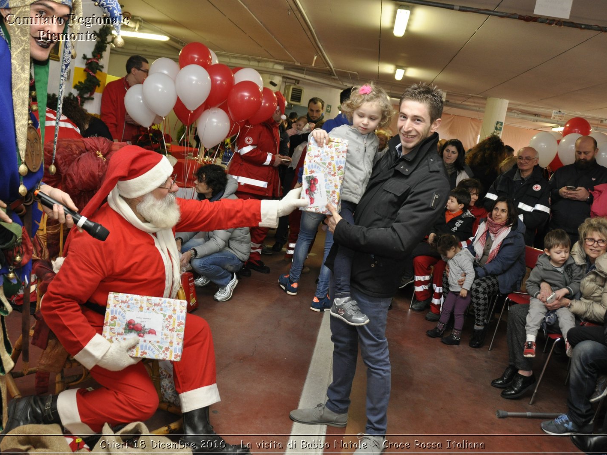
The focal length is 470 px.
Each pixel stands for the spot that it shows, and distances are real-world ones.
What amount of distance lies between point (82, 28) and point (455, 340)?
5.21m

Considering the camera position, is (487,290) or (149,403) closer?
(149,403)

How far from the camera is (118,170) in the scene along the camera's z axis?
6.83 ft

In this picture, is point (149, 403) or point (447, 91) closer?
point (149, 403)

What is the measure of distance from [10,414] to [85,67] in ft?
14.5

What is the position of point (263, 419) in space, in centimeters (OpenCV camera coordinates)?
(-23, 111, 269)

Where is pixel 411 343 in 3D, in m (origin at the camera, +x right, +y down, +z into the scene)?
(0.99, 1.07, 4.31)

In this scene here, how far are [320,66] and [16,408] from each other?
13.4 m

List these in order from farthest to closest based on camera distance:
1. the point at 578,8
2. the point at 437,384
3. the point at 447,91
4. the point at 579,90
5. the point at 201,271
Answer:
1. the point at 447,91
2. the point at 579,90
3. the point at 578,8
4. the point at 201,271
5. the point at 437,384

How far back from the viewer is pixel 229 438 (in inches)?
96.6

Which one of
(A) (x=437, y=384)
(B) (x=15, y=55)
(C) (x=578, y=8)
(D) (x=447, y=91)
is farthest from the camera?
(D) (x=447, y=91)

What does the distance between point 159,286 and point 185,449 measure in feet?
2.55

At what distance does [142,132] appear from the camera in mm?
5456

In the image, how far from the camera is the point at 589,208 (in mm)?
4983

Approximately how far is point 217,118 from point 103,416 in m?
3.34

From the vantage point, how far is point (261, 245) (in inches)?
225

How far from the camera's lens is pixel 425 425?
2.96 metres

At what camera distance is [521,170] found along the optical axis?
5.26 m

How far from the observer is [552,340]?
4.57m

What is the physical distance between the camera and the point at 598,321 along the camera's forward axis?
350cm

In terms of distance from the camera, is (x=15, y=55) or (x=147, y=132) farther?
(x=147, y=132)

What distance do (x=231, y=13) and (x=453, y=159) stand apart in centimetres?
578

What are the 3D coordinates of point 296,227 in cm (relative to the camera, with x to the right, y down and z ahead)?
(-10, 1, 651)
